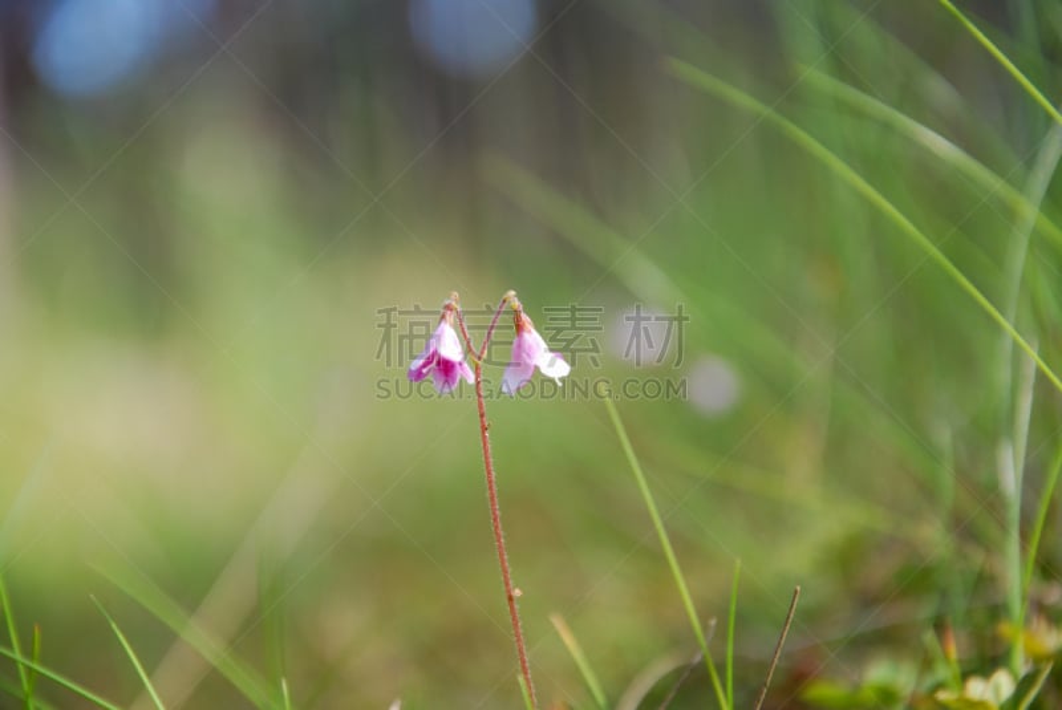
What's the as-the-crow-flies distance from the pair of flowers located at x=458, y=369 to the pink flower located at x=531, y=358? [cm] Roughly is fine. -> 1cm.
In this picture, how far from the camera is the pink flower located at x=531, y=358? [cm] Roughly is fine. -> 15cm.
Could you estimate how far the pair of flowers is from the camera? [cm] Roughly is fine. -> 15cm.
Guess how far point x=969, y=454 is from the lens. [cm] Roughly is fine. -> 19cm.
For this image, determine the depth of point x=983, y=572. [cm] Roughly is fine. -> 17cm.
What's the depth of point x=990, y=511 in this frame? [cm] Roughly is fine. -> 17cm.
